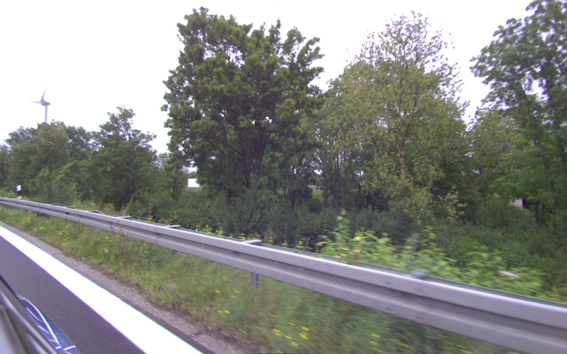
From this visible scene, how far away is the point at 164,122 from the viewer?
23232 millimetres

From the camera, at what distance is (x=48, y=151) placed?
31.5 metres

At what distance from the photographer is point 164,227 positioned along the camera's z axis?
1826 inches

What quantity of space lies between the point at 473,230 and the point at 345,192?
48.2ft

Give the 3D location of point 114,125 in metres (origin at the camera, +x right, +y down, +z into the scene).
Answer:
(-16.49, -4.93, 29.51)

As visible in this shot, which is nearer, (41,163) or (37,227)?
(37,227)

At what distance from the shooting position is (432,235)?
19.9 meters

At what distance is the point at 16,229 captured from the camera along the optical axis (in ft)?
30.3

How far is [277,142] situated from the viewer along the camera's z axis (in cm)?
1192

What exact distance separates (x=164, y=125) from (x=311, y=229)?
1596 centimetres

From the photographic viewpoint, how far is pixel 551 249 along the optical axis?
2048cm

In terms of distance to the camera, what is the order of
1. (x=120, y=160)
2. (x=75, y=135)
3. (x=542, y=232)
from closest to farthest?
(x=542, y=232) → (x=120, y=160) → (x=75, y=135)

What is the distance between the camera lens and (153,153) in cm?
3013

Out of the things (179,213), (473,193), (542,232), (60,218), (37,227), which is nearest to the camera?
(37,227)

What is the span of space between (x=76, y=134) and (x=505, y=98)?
184 feet

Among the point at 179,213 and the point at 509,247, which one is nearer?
the point at 509,247

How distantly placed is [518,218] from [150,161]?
121 feet

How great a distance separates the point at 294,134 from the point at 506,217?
1134 inches

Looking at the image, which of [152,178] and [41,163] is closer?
[152,178]

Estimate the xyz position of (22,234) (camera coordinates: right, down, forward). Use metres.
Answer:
(-7.31, 1.62, 8.40)

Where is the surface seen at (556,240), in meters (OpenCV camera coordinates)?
(21.66, 4.88, 23.00)

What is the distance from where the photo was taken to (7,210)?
13702mm

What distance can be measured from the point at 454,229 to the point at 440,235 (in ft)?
18.8
